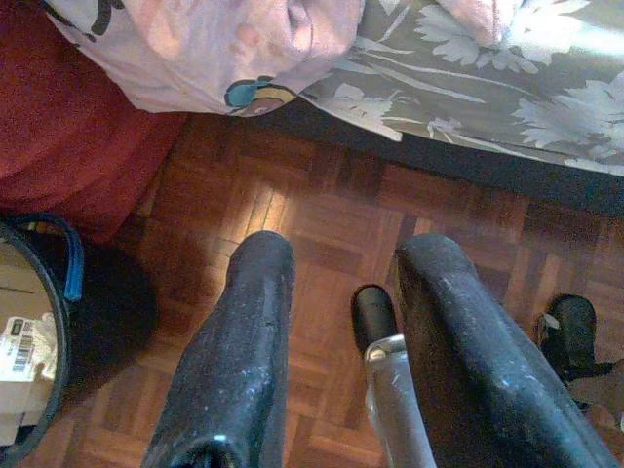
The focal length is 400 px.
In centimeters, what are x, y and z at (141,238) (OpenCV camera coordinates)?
(-30.2, 0.7, 67.3)

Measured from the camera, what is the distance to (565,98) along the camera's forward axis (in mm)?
312

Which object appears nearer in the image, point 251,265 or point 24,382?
point 251,265

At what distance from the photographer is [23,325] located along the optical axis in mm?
468

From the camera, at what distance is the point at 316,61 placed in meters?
0.30

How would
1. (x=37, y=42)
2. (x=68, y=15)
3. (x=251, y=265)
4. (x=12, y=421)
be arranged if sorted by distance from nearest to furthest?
(x=251, y=265) < (x=68, y=15) < (x=37, y=42) < (x=12, y=421)

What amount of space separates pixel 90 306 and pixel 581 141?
53.4cm

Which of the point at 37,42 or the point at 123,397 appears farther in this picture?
the point at 123,397

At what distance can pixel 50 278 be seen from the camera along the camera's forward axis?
36.9 centimetres

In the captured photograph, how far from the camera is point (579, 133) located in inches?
14.05

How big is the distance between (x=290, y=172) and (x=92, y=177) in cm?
29.9

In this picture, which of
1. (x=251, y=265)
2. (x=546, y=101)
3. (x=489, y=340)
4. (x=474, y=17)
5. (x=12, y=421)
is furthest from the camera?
(x=12, y=421)

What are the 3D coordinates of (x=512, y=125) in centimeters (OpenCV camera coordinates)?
(19.4, -10.8, 38.3)

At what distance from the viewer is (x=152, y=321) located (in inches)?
25.40

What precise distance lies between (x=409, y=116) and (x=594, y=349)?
1.685 feet

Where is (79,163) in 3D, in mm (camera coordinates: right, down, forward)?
(-285, -86, 464)

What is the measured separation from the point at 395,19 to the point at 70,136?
14.62 inches

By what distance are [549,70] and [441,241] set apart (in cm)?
27.1

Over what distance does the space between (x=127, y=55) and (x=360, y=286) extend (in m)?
0.47

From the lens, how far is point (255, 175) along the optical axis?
2.197ft

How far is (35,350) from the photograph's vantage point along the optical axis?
0.47 m

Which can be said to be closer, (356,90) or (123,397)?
(356,90)

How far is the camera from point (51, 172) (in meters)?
0.44
